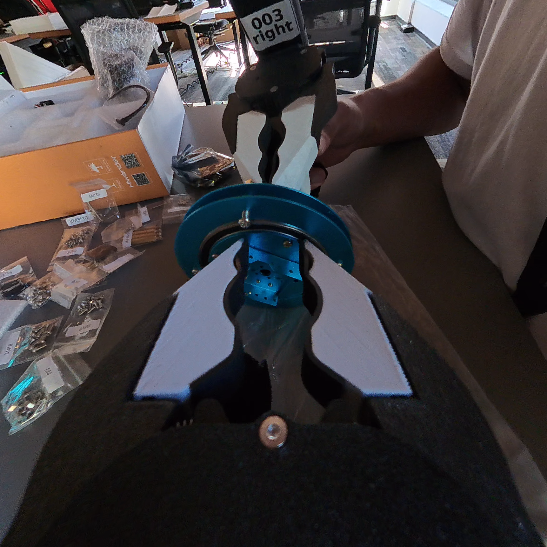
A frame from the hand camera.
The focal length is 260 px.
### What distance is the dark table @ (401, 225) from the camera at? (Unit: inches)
about 10.6 in

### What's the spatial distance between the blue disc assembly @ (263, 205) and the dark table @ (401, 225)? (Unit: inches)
about 7.8 in

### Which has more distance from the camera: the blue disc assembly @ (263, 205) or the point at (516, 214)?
the point at (516, 214)

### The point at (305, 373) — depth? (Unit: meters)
about 0.078 m

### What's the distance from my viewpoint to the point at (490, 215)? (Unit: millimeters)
about 220 mm

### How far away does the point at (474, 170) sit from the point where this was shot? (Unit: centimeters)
about 22.6 cm

